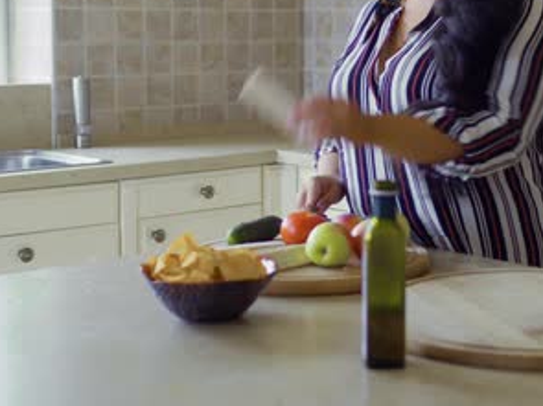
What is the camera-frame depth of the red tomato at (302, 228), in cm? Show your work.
Edge pixels: (282, 221), (326, 221)
Actual span across the view: about 6.9 cm
Span in pixels = 326 - 282 = 44 px
Focal length: about 1220 px
Distance = focal length * actual span / span in pixels = 1220 * 6.9 / 44 = 191.3 cm
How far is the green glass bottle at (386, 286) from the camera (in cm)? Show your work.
Edge pixels: (383, 180), (383, 369)
Actual span across the view: about 21.2 cm
Span in pixels = 369 - 180 = 189 px
Distance = focal length * actual span / span in pixels = 1220 * 21.2 / 189 = 136.8 cm
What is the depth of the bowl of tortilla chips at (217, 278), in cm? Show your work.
Edge pixels: (140, 265), (261, 293)
Actual span across the view: about 15.9 cm
Span in pixels = sqrt((261 - 140)^2 + (293 - 265)^2) = 124 px
Distance = focal length * actual span / span in pixels = 1220 * 15.9 / 124 = 156.4 cm
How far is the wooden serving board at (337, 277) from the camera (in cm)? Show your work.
Edge pixels: (264, 291), (431, 263)
Actual span across the view: about 24.0 cm
Span in pixels = sqrt((431 - 264)^2 + (291 - 263)^2) = 169 px
Distance = focal length * actual span / span in pixels = 1220 * 24.0 / 169 = 173.3 cm
